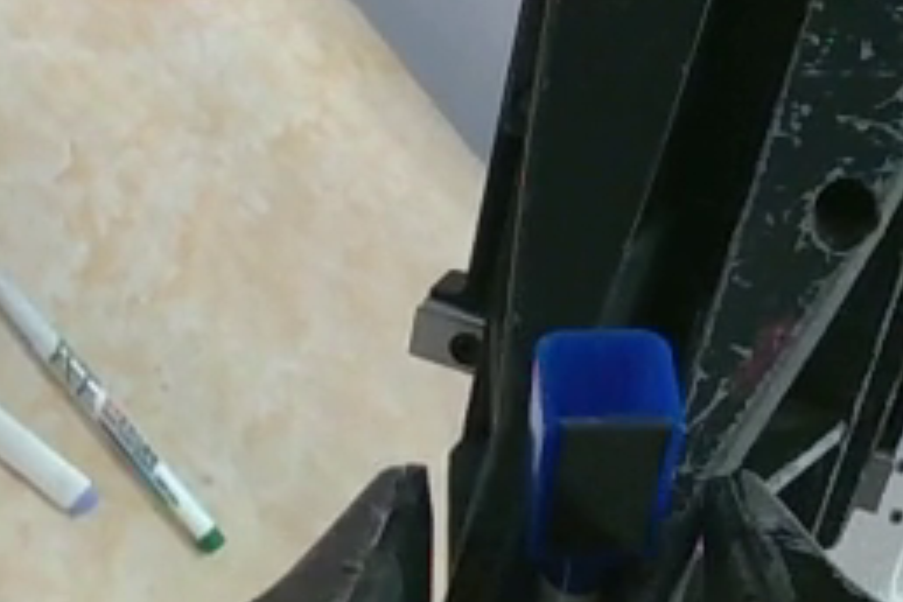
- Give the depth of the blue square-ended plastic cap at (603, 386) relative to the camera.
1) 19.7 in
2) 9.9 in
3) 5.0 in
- 3
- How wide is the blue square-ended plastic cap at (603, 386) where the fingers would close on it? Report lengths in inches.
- 0.5 in.
